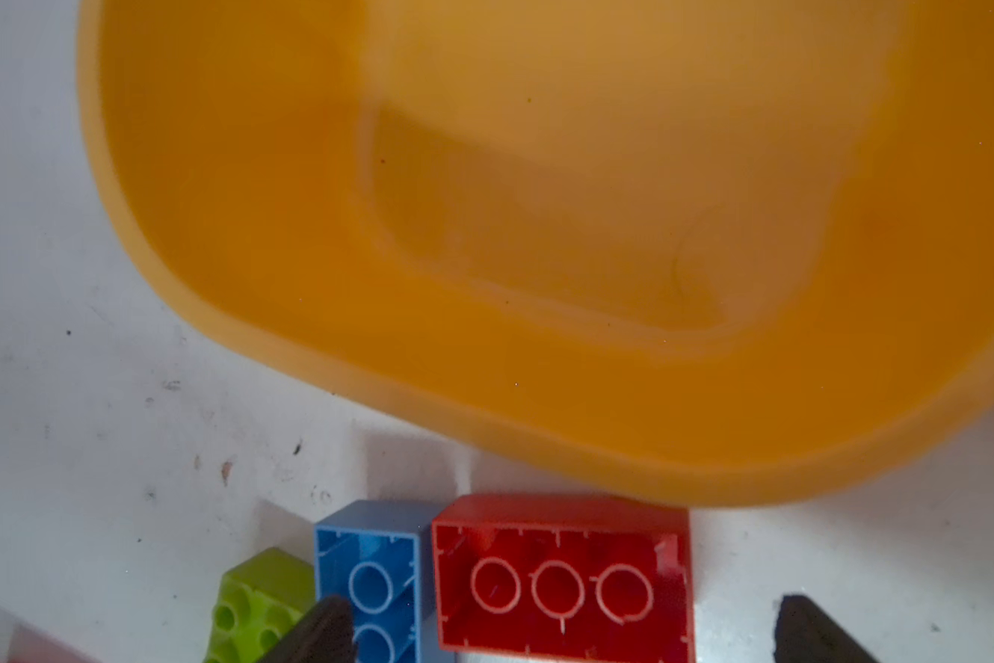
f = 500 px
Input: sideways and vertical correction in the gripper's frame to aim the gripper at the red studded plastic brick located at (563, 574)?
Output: 3mm to the right, 22mm down
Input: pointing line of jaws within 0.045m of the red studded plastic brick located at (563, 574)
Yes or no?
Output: yes
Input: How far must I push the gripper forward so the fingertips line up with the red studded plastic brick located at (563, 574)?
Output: 28mm
